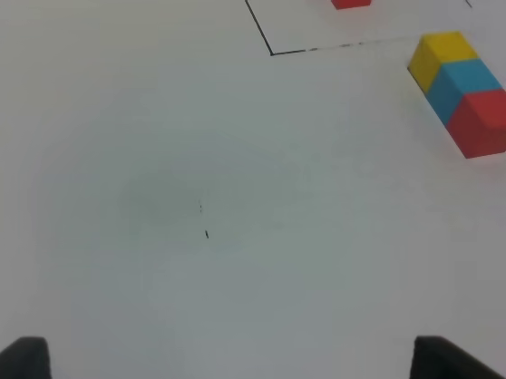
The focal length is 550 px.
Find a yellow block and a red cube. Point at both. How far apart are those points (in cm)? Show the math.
Yellow block: at (438, 49), depth ≈ 48.9 cm
Red cube: at (476, 126), depth ≈ 45.1 cm
Difference in the image plane ≈ 7.6 cm
Depth difference = 48.9 − 45.1 = 3.8 cm
Total distance = √(difference in the image plane² + depth difference²) = √(7.6² + 3.8²) = 8.5 cm
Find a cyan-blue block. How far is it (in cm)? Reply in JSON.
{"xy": [462, 77], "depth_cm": 46.8}
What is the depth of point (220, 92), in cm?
49.7
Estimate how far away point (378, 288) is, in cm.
39.1
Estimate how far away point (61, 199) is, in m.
0.420
